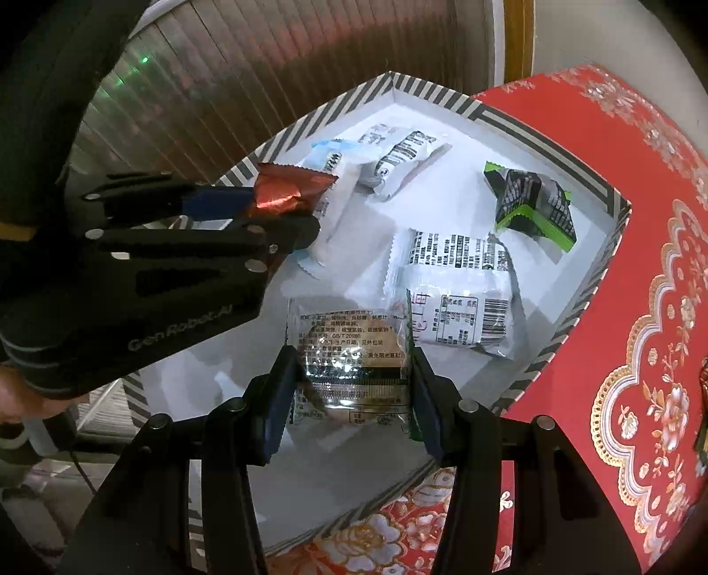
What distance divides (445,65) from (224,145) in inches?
16.55

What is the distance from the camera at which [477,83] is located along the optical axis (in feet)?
1.390

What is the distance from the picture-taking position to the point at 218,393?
0.495ft

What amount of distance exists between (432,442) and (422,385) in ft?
0.073

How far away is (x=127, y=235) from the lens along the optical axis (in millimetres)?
62

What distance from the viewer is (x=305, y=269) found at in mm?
167

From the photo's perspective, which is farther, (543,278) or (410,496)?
(543,278)

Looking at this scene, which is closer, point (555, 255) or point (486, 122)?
point (555, 255)

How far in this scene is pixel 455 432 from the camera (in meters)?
0.066

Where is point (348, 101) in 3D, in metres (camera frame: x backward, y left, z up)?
(-0.190, 0.001, 0.159)

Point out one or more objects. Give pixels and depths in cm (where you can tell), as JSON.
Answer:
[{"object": "big white pack", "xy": [455, 301], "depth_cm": 11.7}, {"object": "clear cracker pack", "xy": [351, 358]}]

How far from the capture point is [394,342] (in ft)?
0.358

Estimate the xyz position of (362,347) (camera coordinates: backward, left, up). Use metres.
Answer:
(-0.109, -0.005, -0.023)

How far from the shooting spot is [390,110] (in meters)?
0.211

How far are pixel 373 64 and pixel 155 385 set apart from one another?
0.481 meters

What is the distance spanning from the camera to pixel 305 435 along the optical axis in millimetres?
129

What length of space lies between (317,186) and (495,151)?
0.141 metres
